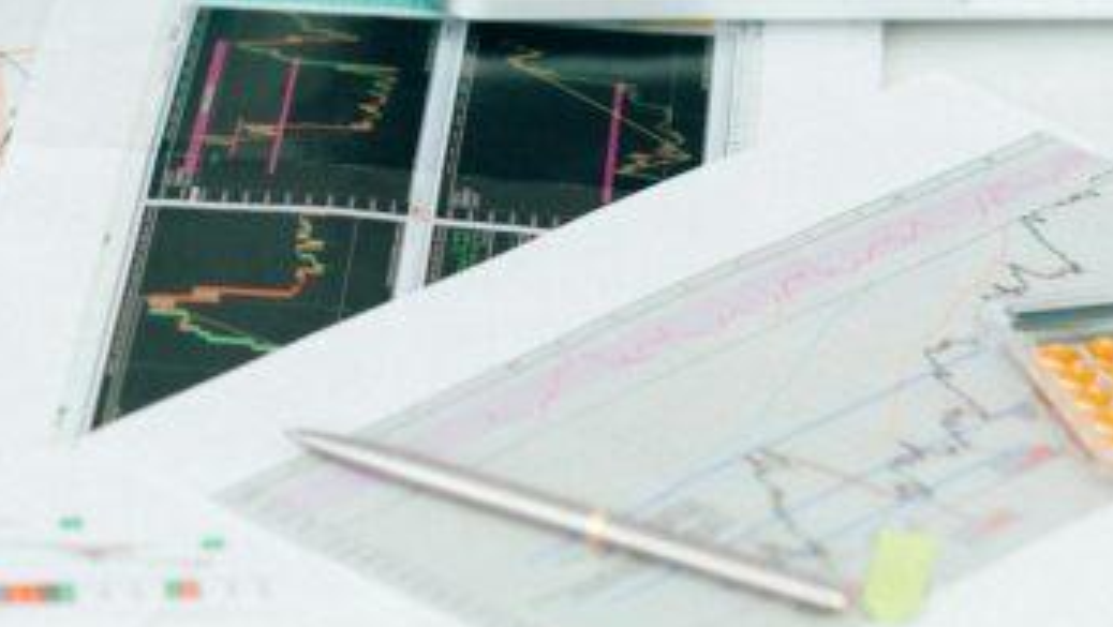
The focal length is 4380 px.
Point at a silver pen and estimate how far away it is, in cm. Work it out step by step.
Location: (567, 519)
Edges: (291, 435), (844, 602)
Apparent size = sqrt((844 - 291)^2 + (602 - 435)^2) = 578 px
Actual size ≈ 13.5 cm
Depth = focal length * actual size / apparent size = 4380 * 13.5 / 578 = 102.3 cm
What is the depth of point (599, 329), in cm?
110.7
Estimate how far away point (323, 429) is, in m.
1.06
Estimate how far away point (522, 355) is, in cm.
109.5
